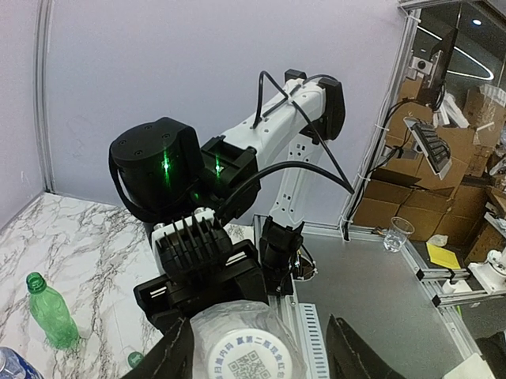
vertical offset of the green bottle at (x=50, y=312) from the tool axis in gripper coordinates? 19.1 cm down
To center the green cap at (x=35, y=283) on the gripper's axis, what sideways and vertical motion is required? 31.4 cm left; 14.0 cm down
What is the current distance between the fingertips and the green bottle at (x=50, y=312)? 38.5 cm
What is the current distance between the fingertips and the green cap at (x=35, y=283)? 36.8 cm
